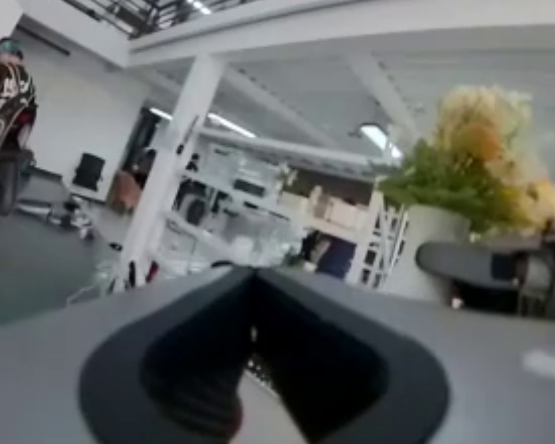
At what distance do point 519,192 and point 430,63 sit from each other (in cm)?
275.7

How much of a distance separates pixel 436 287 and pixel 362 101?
385.2 cm

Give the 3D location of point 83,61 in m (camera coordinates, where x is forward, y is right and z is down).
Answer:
(4.255, -3.511, -2.686)

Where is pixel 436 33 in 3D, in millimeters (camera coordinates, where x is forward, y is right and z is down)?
(1454, 978, -1031)

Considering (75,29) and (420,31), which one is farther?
(75,29)

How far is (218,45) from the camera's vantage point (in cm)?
259.6

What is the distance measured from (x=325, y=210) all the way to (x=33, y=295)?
2.030 metres

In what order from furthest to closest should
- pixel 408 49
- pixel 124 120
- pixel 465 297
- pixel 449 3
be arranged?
pixel 124 120, pixel 408 49, pixel 449 3, pixel 465 297

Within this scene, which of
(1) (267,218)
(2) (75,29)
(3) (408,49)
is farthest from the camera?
(2) (75,29)

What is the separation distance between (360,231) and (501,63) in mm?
1937

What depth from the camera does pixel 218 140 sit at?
2593 millimetres

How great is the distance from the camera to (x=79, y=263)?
2.577m

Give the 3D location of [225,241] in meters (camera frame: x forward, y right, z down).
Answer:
(2.418, -0.405, 0.158)

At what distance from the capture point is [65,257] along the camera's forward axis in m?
2.532

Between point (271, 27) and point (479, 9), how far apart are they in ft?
5.264

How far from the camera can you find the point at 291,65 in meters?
3.164

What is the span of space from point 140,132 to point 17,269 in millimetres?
4419

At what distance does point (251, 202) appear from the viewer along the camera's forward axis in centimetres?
237.9

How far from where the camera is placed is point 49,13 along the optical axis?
9.445ft

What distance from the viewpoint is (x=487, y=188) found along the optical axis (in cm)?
24.1

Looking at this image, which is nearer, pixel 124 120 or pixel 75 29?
pixel 75 29

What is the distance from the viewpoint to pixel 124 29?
4026mm

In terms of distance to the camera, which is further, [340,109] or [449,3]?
[340,109]
